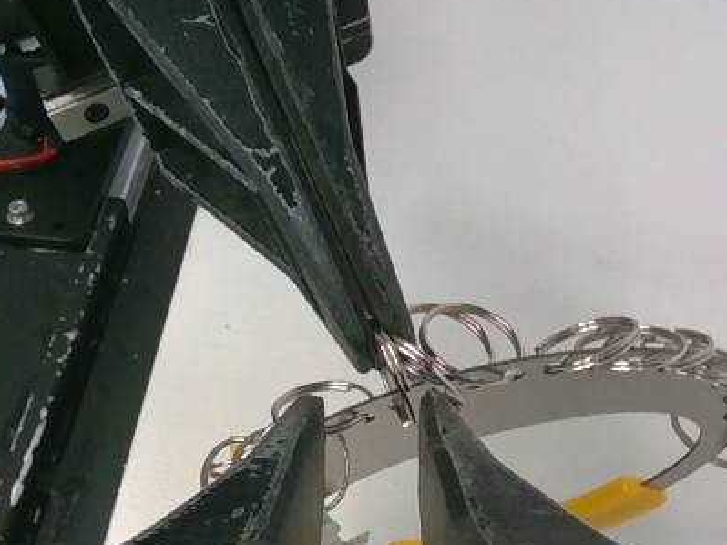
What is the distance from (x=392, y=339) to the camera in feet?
0.496

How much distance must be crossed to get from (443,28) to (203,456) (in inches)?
14.31

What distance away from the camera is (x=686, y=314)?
0.422 metres

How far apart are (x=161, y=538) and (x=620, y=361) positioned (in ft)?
0.342

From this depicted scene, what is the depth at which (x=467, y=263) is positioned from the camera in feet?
1.427

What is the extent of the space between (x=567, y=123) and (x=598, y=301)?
147 millimetres

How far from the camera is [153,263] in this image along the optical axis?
16.85 inches

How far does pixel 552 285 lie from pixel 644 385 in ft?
0.898

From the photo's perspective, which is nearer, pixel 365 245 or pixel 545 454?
pixel 365 245

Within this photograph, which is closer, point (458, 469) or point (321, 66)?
point (458, 469)

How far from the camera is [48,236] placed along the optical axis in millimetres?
415

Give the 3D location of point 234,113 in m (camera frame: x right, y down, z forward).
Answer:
(-0.022, -0.027, 0.139)

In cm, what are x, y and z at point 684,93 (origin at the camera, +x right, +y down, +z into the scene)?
(22.3, -12.3, 54.6)

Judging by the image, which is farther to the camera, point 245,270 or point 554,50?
point 554,50

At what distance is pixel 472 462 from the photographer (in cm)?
10.6

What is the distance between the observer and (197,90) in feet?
0.449

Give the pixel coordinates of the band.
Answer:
(587, 387)

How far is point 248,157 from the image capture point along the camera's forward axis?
14.0 cm
